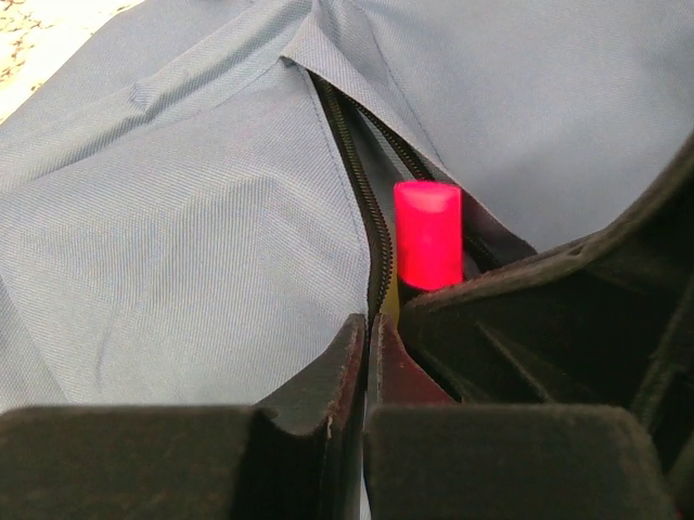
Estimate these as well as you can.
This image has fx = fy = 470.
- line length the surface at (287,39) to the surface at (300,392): 17.8 centimetres
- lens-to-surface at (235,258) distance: 18.6 centimetres
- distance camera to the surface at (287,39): 21.3 centimetres
